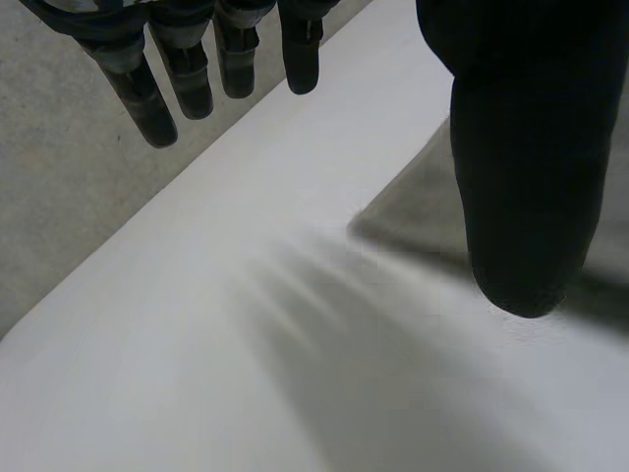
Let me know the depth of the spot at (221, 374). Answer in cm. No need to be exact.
The camera is 34 centimeters from the spot at (221, 374).

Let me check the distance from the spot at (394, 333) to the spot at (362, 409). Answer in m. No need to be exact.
roughly 0.06 meters

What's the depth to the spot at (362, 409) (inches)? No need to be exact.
About 10 inches.

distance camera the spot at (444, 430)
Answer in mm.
Looks like 215 millimeters.

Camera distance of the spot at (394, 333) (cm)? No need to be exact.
Somewhere near 27 centimeters.

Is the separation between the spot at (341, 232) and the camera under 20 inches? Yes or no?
yes

